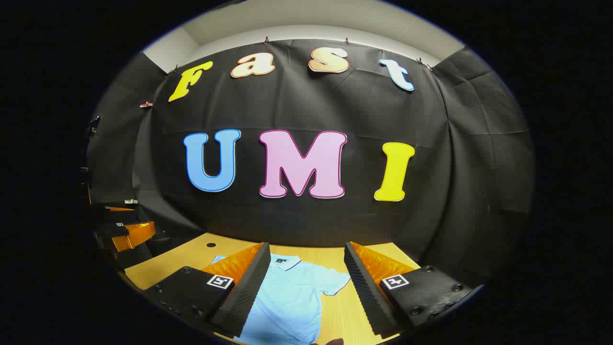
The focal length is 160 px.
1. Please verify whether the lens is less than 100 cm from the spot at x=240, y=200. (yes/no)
Yes
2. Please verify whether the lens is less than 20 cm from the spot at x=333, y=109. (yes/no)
No
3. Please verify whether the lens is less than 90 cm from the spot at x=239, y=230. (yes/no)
Yes
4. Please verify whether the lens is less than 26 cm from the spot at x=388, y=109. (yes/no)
No
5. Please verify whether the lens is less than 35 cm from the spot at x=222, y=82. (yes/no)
No
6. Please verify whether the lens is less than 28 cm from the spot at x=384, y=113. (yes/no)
No
